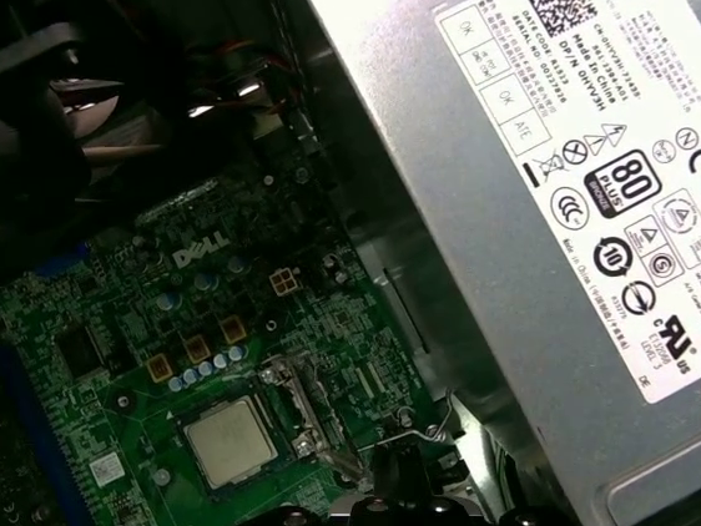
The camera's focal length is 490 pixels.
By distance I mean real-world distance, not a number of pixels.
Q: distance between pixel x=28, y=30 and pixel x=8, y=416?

17.6 cm

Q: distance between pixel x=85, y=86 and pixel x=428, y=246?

12.0 cm

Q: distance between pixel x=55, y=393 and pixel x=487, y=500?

20.4 cm

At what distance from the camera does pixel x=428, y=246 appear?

9.3 cm

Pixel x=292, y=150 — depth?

23.2 cm

